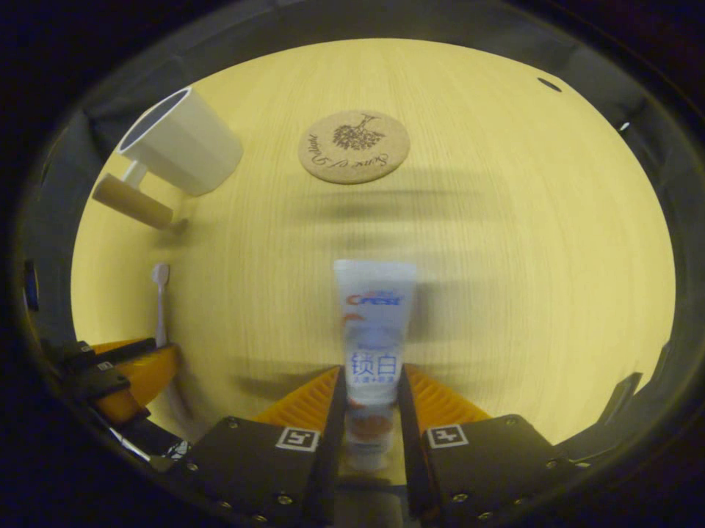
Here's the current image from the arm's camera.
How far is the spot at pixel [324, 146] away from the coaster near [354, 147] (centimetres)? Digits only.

2.6

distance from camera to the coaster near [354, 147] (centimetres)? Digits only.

17.6

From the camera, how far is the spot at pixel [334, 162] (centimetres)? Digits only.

17.4

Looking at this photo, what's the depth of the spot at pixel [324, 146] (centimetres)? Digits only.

17.9

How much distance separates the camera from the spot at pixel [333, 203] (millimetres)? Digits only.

167

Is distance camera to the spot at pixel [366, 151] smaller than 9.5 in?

Yep

